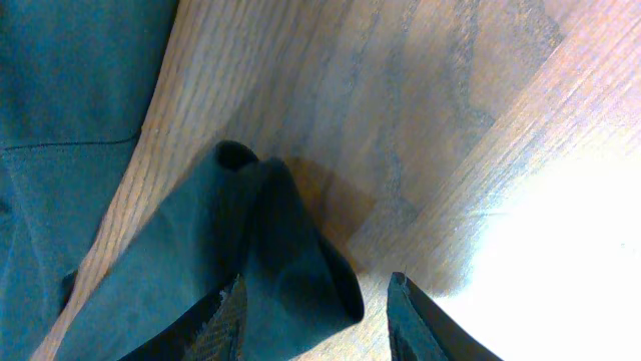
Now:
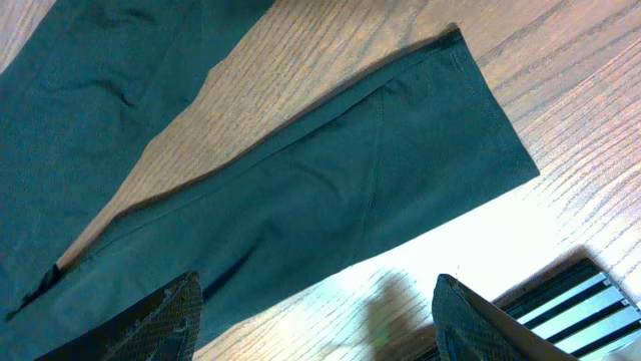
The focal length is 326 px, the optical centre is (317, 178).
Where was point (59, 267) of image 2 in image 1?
out of view
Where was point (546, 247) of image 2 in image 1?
out of view
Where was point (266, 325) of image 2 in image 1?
out of view
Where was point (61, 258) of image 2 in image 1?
out of view
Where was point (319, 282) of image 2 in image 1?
out of view
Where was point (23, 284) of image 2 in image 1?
out of view
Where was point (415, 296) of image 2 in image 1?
out of view
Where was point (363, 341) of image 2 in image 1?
out of view
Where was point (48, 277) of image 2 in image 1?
out of view
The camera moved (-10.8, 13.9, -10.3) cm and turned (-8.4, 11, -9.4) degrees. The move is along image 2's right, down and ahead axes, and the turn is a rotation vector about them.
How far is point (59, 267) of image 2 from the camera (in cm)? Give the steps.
Match in image 1: out of view, so can't triangulate
Depth by eye ≈ 35.8 cm
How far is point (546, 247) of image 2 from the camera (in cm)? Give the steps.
Match in image 1: out of view, so can't triangulate
Depth by eye ≈ 25.2 cm
